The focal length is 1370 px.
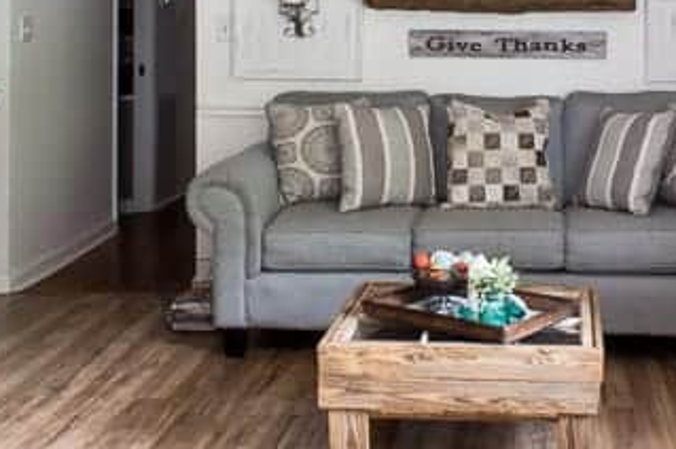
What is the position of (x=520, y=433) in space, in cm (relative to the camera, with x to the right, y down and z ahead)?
(56, 65, 427)

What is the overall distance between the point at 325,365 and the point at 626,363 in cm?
184

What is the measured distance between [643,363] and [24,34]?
3216 millimetres

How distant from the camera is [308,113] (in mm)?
5628

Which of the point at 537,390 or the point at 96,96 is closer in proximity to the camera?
the point at 537,390

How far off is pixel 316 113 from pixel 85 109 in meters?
2.08

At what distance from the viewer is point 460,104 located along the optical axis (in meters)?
5.63

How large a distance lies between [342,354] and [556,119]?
236 centimetres

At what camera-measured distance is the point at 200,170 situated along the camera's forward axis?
20.8 ft

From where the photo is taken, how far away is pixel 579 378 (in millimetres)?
3635

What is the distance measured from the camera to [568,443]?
3705mm

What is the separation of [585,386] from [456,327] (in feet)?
1.31

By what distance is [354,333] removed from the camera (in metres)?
3.92

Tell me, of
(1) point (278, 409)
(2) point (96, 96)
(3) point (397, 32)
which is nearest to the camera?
(1) point (278, 409)

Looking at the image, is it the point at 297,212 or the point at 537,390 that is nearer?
the point at 537,390

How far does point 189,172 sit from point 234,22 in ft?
11.5

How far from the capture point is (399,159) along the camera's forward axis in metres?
5.48

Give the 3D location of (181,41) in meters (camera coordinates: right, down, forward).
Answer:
(-1.07, -1.25, 9.35)

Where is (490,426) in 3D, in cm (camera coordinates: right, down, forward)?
(48, 63, 432)

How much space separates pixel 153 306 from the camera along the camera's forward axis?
240 inches

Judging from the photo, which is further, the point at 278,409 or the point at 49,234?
the point at 49,234

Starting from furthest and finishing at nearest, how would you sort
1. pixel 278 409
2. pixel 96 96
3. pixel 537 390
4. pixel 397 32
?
pixel 96 96
pixel 397 32
pixel 278 409
pixel 537 390

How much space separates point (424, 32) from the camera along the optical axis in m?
6.08
